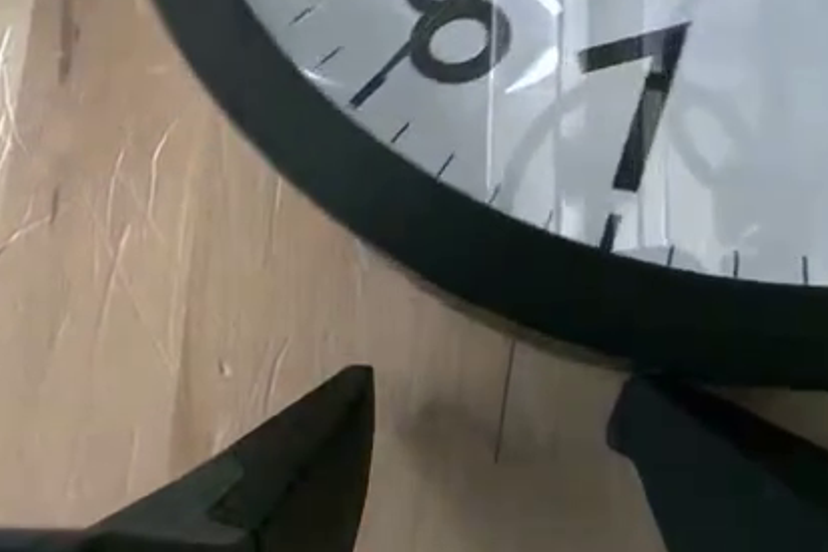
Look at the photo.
Prompt: What's the planar correction from the current tool axis to the clock?
Response: right: 2.5 centimeters, up: 3.4 centimeters

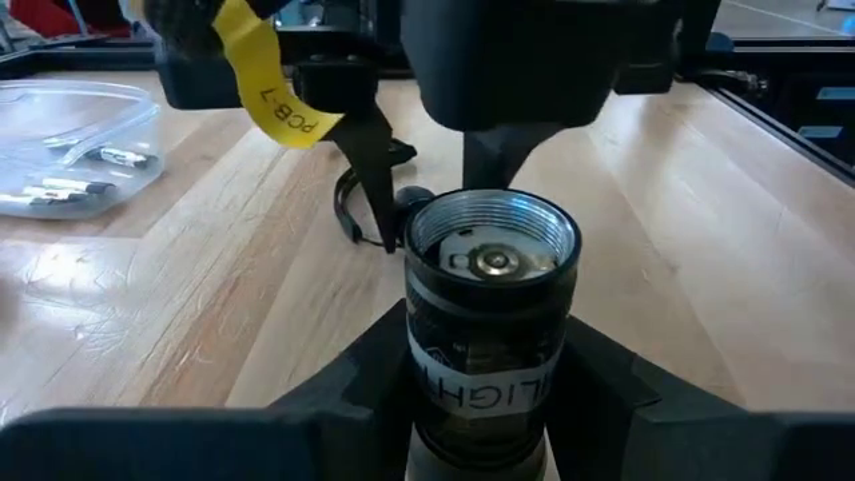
Prompt: What's the planar correction from the current tool axis to the flashlight at column 494, row 241?
Response: right: 0.1 centimeters, up: 2.9 centimeters

